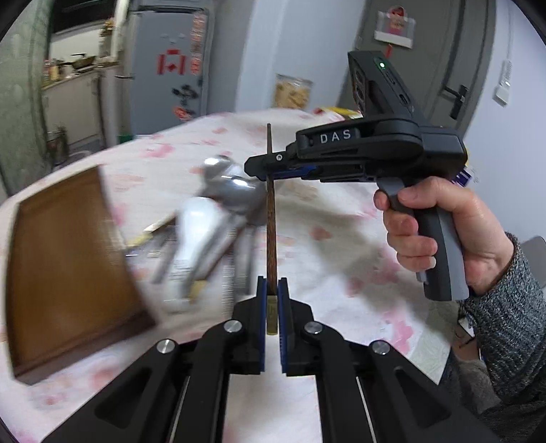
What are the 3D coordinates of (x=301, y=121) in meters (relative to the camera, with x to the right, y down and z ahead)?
(0.056, -0.196, 0.397)

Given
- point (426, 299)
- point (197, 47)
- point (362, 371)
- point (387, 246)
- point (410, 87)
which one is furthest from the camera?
point (410, 87)

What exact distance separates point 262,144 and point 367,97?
30.9cm

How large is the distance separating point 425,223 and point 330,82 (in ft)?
4.639

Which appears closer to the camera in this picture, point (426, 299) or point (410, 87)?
point (426, 299)

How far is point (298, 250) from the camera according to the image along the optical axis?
0.249m

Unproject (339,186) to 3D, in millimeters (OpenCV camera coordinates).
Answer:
(113, -60, 364)

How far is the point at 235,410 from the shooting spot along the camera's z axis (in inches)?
4.56

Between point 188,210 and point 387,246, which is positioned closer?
point 188,210

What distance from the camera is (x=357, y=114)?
0.404 m

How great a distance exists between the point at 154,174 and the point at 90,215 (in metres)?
0.128

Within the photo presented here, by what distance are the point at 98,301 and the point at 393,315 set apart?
298 mm

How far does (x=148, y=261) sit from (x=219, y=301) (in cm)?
8.6

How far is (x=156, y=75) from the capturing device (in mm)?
711

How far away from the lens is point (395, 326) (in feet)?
0.624

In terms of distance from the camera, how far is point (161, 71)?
0.712m

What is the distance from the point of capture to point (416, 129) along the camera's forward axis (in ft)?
0.333

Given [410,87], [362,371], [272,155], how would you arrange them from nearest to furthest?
[362,371]
[272,155]
[410,87]

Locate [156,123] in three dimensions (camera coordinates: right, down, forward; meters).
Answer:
(-0.548, -0.469, 0.867)

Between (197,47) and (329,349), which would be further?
(197,47)

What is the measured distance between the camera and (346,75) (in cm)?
124.1

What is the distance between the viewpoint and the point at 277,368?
0.147 meters

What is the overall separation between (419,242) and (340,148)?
0.090 metres
